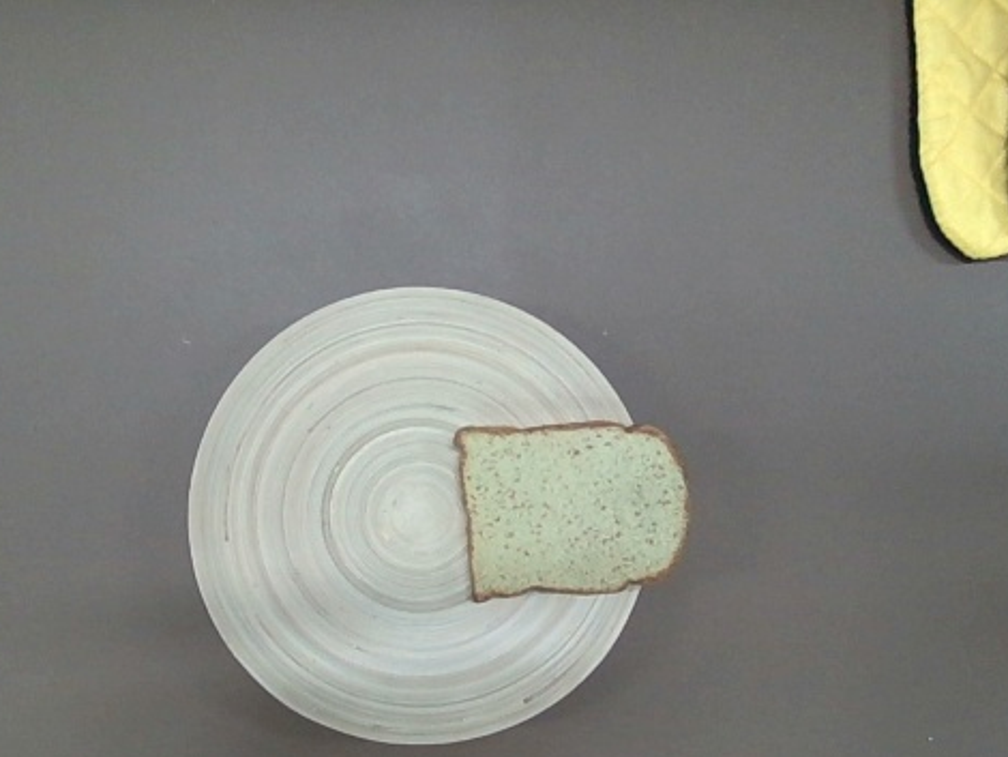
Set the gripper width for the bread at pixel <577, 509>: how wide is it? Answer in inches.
5.5 in
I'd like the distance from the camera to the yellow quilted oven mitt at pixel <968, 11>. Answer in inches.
21.1 in
